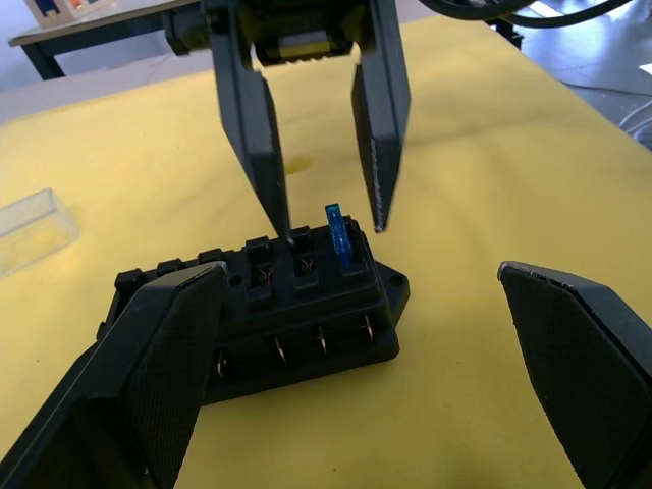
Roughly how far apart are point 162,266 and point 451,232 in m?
0.114

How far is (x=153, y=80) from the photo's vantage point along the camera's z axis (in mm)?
477

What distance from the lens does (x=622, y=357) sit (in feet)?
0.199

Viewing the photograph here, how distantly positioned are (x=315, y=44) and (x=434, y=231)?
88 mm

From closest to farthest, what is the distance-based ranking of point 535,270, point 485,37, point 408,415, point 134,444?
point 134,444
point 535,270
point 408,415
point 485,37

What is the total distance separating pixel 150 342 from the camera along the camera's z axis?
0.208 feet

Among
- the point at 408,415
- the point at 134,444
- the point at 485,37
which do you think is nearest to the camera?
the point at 134,444

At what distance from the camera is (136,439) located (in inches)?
2.37

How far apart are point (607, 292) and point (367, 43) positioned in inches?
4.03

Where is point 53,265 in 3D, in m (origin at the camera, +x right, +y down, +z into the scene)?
(-0.145, 0.011, 0.211)

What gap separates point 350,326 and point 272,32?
108 mm

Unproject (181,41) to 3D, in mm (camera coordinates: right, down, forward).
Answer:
(-55, -79, 154)

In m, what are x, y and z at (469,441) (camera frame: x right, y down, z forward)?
(0.039, 0.053, 0.107)

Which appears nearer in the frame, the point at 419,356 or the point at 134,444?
the point at 134,444

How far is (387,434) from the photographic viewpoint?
0.115 meters

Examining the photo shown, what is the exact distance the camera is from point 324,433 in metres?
0.119

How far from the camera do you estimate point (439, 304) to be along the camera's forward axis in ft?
0.477

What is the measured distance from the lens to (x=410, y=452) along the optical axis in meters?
0.109

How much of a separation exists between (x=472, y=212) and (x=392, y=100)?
0.075 metres

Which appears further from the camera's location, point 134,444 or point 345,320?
point 345,320

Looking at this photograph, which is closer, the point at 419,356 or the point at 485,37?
the point at 419,356

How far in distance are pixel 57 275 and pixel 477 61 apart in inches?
12.19

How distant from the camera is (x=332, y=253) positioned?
0.134m
